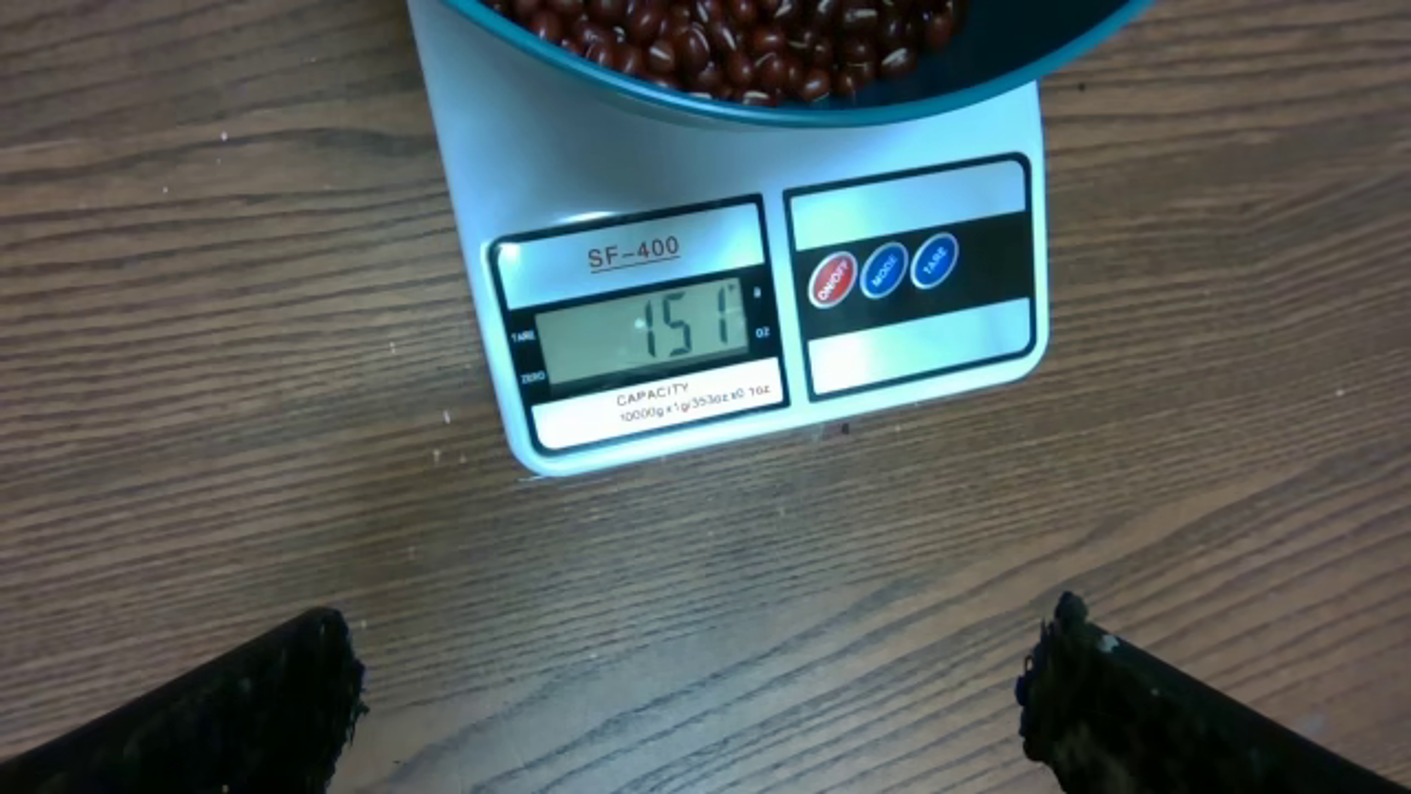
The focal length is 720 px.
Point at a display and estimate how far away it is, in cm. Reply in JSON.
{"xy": [669, 327], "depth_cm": 18.4}
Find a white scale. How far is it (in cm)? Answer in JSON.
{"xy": [746, 283], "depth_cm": 18.5}
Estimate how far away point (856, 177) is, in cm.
18.4
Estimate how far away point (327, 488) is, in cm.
19.1
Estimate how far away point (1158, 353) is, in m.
0.228
